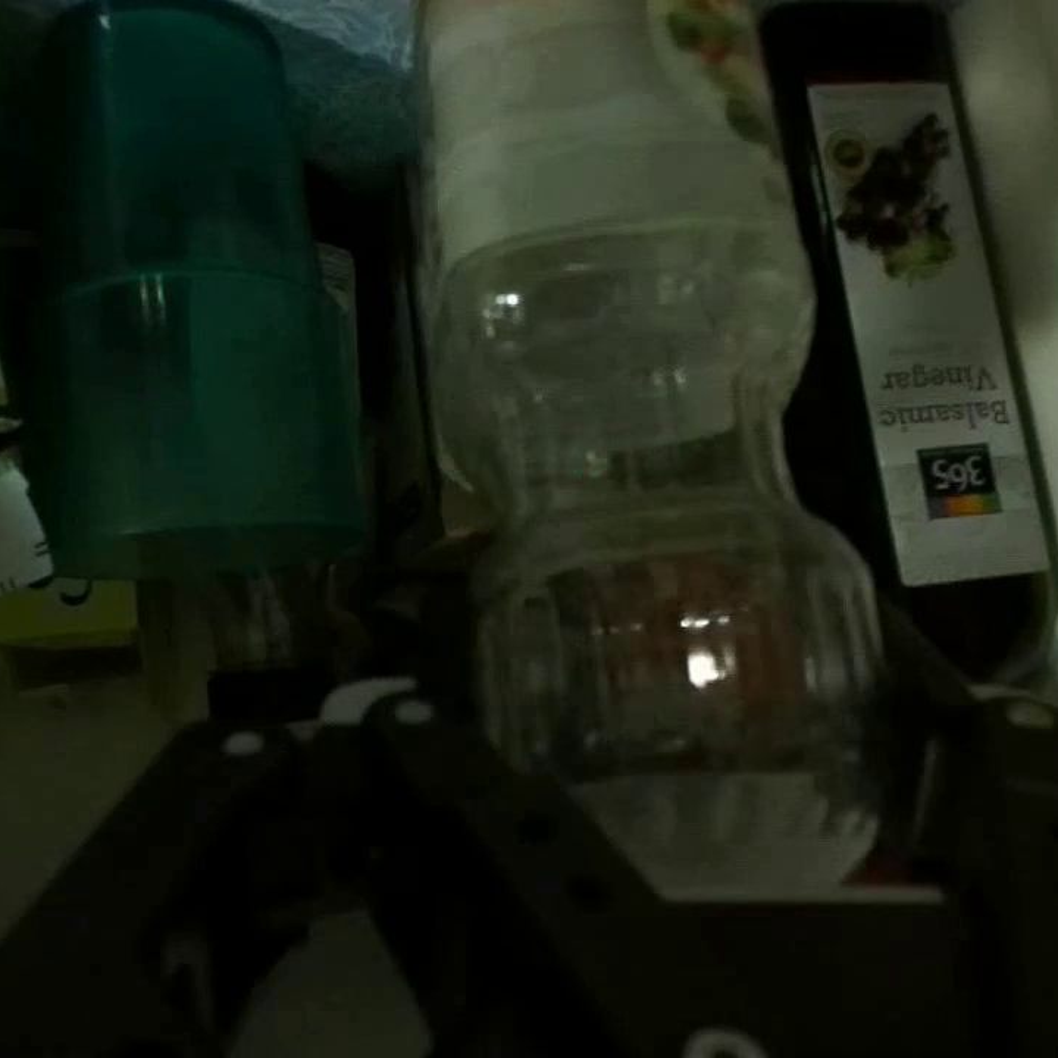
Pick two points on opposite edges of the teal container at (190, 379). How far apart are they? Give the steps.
Physical size ≈ 6.7 cm
Edges: (46, 295), (317, 276)
Apparent size = √((317 − 46)² + (295 − 276)²) = 272 px
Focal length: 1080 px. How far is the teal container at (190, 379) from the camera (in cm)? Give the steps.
Depth = focal length × physical size ÷ apparent size = 1080 × 6.7 ÷ 272 = 26.6 cm
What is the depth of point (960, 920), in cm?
9.3
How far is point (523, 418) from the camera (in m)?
0.173
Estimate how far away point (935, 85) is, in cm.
31.2
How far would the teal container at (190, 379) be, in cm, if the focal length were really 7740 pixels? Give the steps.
Depth = focal length × physical size ÷ apparent size = 7740 × 6.7 ÷ 272 = 190.7 cm
